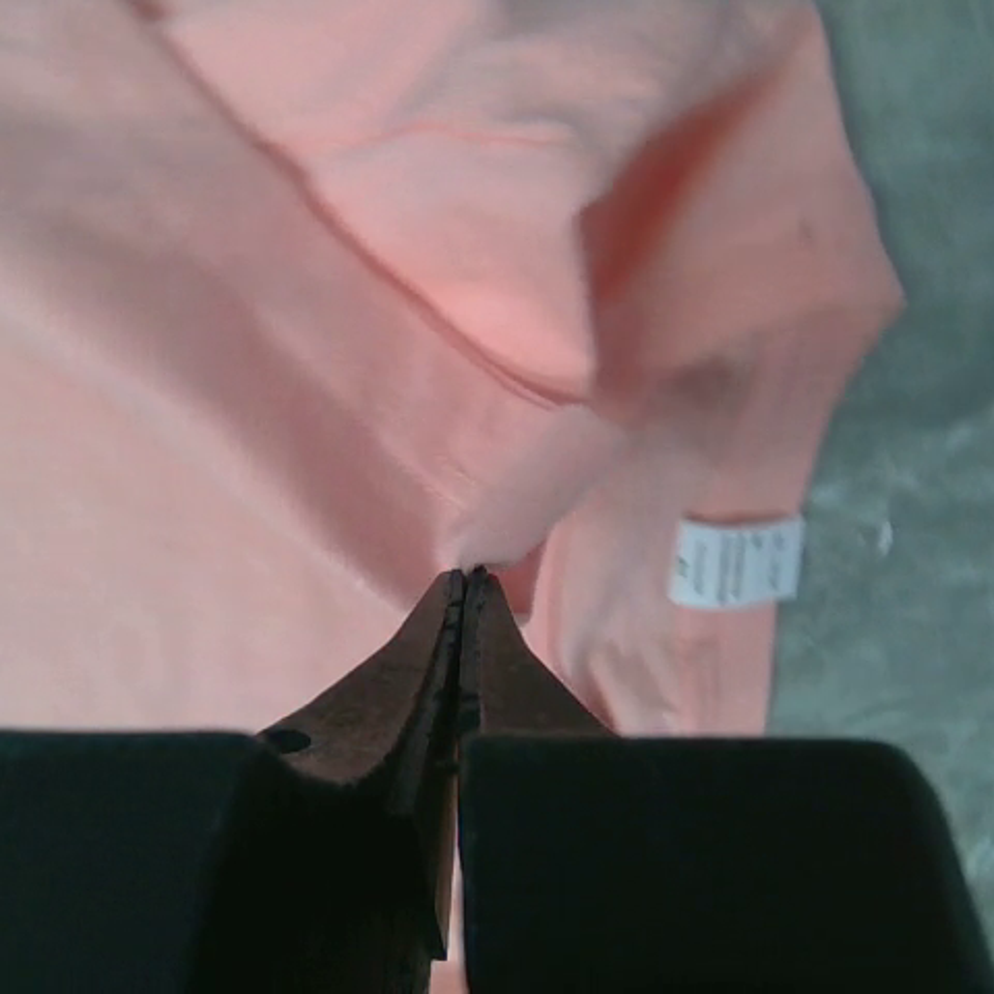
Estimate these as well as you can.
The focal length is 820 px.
Which half of the frame is the worse place to drop a tool that must not touch the part of the salmon-orange t-shirt at column 131, row 415, right or left? -> left
If you stood opposite the camera facing the lens, which side is the small white tag at column 734, row 562 on, left or right? -> left
